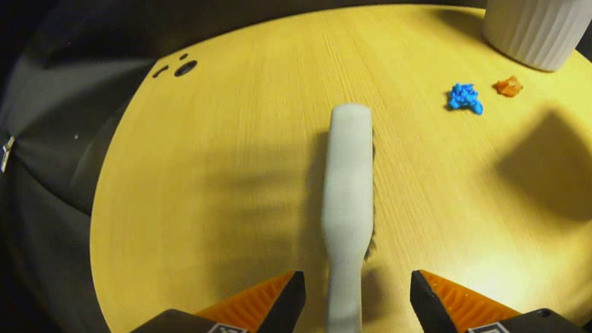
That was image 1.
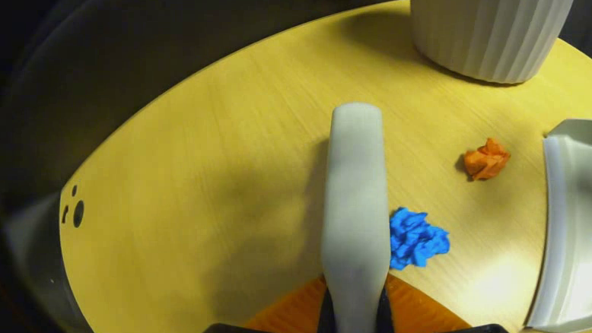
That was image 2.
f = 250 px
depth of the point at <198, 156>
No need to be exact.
about 11 in
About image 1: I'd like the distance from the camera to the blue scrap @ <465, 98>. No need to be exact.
about 9 in
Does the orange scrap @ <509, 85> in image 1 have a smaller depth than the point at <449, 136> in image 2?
nope
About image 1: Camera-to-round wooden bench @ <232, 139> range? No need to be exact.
about 12 in
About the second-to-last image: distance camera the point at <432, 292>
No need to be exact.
about 4 in
